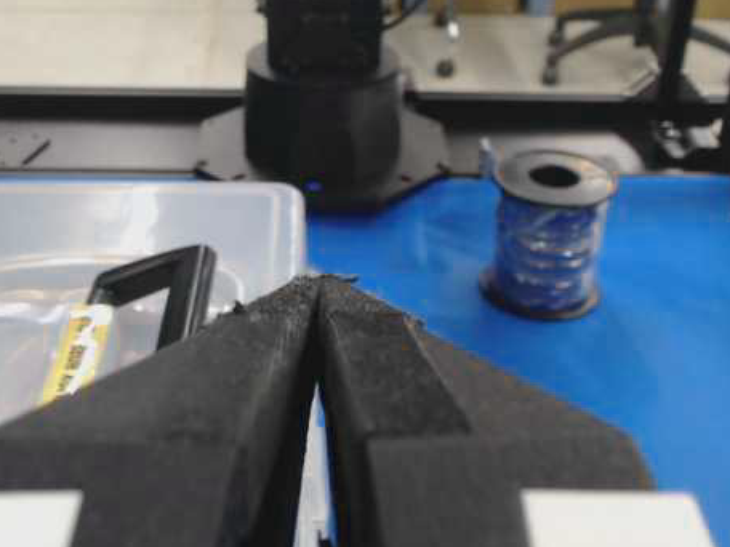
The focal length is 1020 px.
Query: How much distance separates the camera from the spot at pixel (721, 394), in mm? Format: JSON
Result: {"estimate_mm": 109}
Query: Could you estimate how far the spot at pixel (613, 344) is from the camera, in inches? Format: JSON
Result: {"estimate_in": 5.1}
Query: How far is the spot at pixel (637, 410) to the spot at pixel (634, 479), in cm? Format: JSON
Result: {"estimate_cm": 5.8}
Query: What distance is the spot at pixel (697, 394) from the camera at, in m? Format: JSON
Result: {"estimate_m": 0.109}
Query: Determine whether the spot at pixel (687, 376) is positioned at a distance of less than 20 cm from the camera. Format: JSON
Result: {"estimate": true}
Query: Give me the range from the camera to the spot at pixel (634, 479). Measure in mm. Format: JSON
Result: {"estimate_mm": 63}
